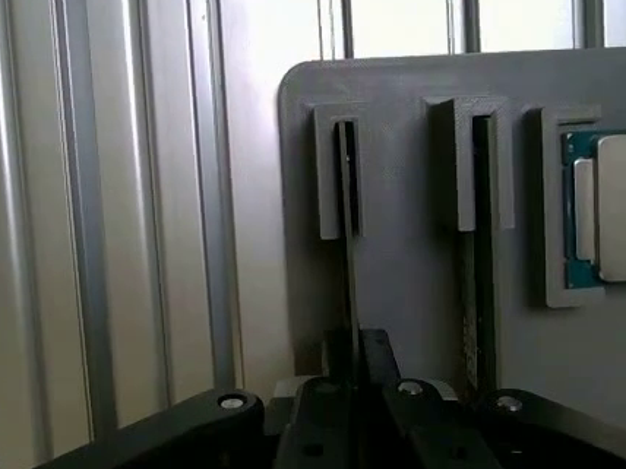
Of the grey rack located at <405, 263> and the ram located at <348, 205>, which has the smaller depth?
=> the ram
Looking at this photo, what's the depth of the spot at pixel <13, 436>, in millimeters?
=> 181 millimeters
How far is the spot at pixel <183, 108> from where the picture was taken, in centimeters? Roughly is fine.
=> 17 centimeters
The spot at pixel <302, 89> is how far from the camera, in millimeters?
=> 169 millimeters
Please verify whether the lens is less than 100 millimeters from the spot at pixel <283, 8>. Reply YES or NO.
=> NO
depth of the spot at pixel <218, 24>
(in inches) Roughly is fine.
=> 7 inches
